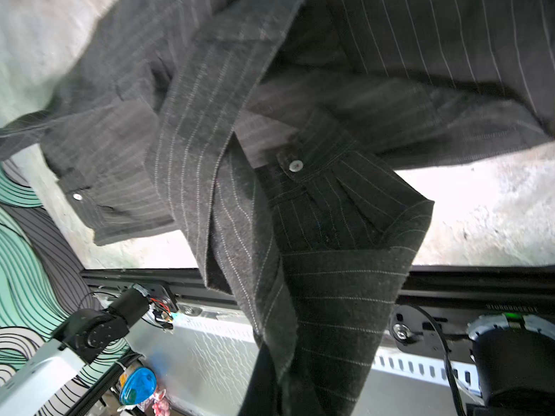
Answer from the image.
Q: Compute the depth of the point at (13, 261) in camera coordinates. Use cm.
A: About 58.8 cm.
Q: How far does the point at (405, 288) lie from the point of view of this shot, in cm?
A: About 25.2 cm.
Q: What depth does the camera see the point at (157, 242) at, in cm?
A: About 43.3 cm.
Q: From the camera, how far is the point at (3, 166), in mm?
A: About 586 mm.
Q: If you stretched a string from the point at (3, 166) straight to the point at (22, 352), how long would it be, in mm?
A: About 436 mm.
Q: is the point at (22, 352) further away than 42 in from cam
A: Nope.
